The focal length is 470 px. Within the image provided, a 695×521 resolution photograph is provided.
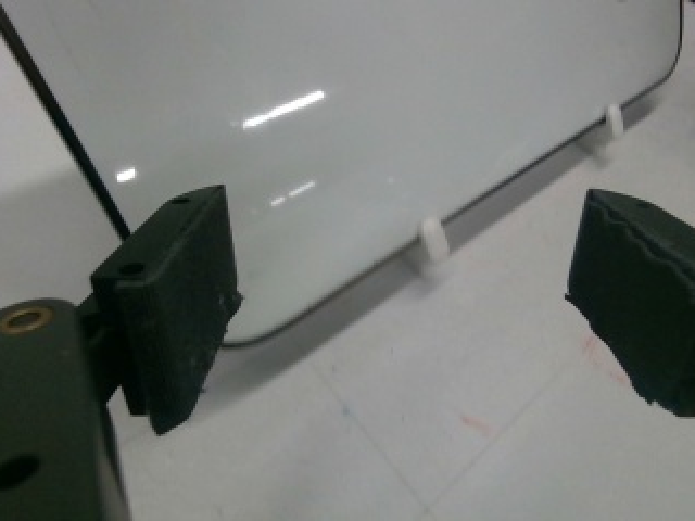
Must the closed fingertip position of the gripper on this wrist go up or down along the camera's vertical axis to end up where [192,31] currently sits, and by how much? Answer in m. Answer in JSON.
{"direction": "up", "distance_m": 0.069}

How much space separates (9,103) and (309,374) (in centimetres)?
22.8

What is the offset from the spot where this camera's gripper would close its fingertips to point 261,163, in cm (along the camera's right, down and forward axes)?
(-4.2, -3.1, 6.7)

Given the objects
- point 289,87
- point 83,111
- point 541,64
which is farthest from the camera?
point 541,64

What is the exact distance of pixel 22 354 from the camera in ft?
0.214

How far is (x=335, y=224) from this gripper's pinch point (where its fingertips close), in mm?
90

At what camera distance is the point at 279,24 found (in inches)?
6.67

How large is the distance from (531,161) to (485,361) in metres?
0.116

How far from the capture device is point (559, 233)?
0.888 feet

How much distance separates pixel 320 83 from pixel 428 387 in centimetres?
13.7

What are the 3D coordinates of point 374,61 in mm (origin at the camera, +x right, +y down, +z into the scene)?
(11, -82, 193)

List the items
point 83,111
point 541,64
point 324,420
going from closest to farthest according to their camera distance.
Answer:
point 83,111
point 324,420
point 541,64

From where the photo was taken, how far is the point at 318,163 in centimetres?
18.7

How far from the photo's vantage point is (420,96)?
0.208 meters

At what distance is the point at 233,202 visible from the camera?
0.170 meters

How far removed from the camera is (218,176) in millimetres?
166

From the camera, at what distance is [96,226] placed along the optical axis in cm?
23.5

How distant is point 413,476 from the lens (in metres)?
0.189

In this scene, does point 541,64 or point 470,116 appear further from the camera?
point 541,64

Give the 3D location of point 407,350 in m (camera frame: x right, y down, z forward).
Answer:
(0.028, 0.042, 0.219)

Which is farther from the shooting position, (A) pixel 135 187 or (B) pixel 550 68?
(B) pixel 550 68

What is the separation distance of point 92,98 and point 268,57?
59 mm

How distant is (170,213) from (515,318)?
0.622 feet

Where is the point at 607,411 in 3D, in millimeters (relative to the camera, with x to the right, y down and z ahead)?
(122, 71, 214)

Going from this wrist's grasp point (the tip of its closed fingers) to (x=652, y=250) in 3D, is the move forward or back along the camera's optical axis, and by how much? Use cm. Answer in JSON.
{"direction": "back", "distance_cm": 2.7}

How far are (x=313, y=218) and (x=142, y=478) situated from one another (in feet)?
0.383

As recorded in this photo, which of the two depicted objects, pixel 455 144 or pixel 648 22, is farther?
pixel 648 22
